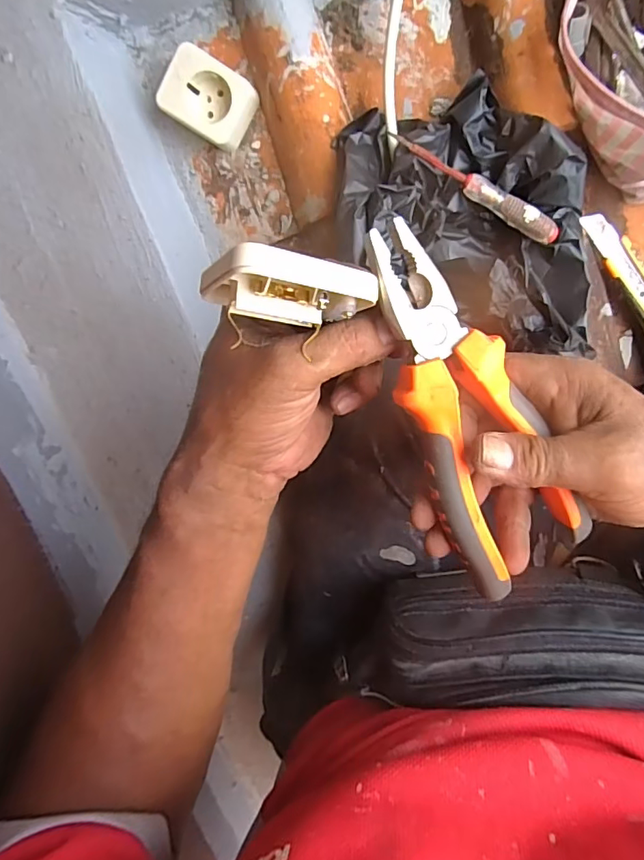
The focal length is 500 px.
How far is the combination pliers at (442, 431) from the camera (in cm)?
24.7
